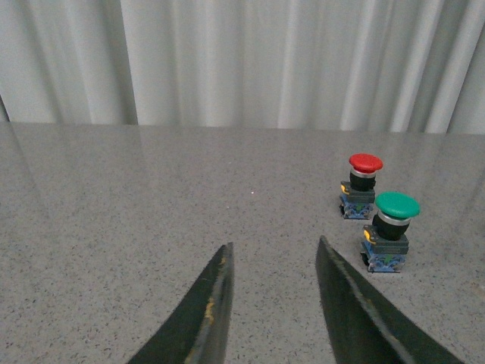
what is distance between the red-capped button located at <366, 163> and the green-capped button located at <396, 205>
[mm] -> 90 mm
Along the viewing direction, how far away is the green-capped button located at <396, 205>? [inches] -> 10.6 in
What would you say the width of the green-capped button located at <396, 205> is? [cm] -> 3.7 cm
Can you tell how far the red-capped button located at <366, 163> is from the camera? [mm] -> 349 mm
